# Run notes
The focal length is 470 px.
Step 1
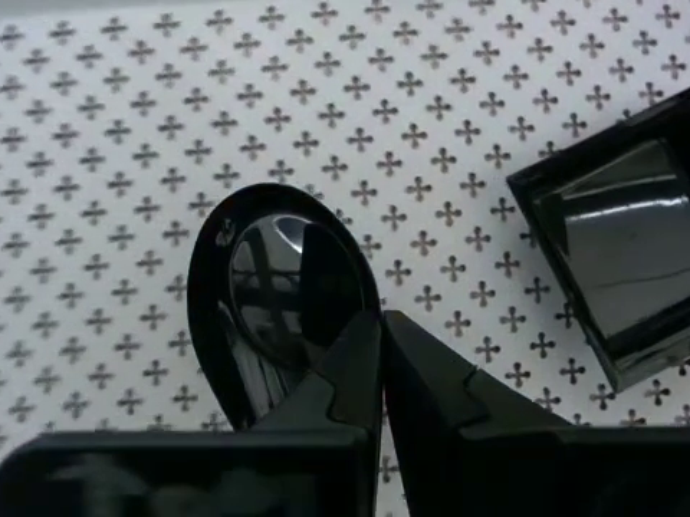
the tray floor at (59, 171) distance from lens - 5.5 inches
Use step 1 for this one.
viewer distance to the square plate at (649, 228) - 5.2 inches
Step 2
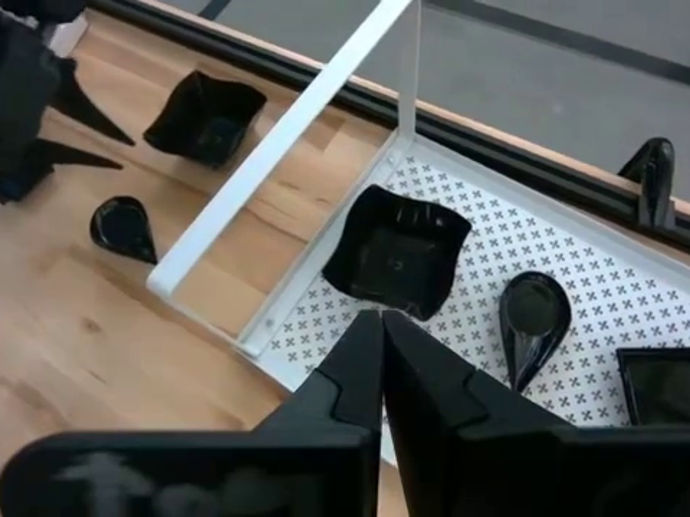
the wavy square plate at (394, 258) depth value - 14.4 inches
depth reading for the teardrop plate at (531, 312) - 13.2 inches
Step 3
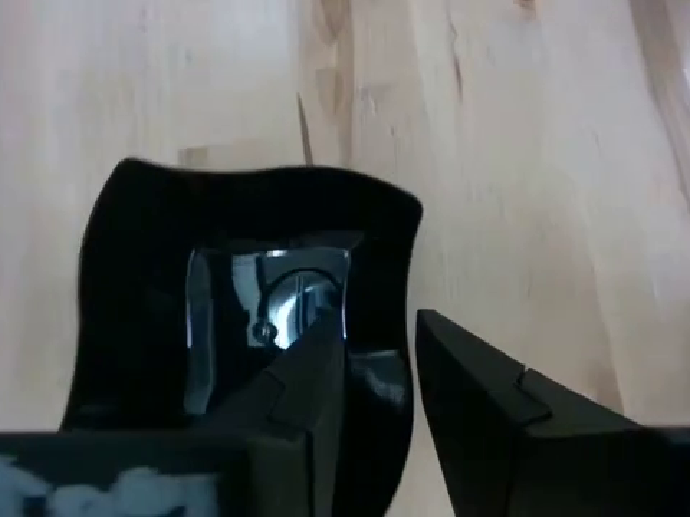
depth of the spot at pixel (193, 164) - 6.4 inches
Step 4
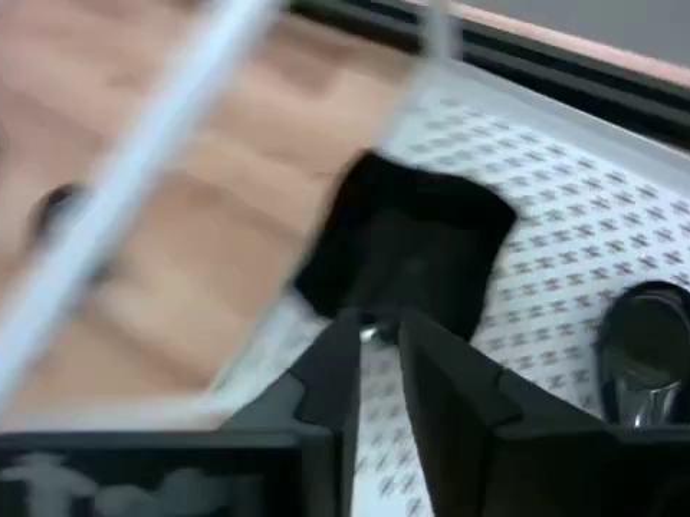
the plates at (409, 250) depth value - 9.7 inches
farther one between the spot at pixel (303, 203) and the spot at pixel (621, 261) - the spot at pixel (303, 203)
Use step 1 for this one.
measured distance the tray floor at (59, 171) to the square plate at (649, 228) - 6.8 inches
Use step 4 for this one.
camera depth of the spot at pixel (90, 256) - 4.6 inches
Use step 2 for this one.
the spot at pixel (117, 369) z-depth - 14.3 inches
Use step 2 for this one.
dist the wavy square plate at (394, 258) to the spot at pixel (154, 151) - 9.9 inches
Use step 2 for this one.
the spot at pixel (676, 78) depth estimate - 56.7 inches
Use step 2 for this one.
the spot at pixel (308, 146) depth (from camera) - 16.7 inches
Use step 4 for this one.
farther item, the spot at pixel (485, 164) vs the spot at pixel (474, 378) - the spot at pixel (485, 164)
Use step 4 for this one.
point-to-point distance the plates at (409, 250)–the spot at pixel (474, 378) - 7.0 inches
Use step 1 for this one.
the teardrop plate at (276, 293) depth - 5.1 inches
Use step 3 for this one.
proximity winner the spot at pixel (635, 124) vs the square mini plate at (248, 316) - the square mini plate at (248, 316)
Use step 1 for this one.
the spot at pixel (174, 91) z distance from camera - 5.5 inches
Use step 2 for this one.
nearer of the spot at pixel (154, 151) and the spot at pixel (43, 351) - the spot at pixel (43, 351)
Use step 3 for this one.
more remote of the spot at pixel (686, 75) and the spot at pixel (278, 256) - the spot at pixel (686, 75)
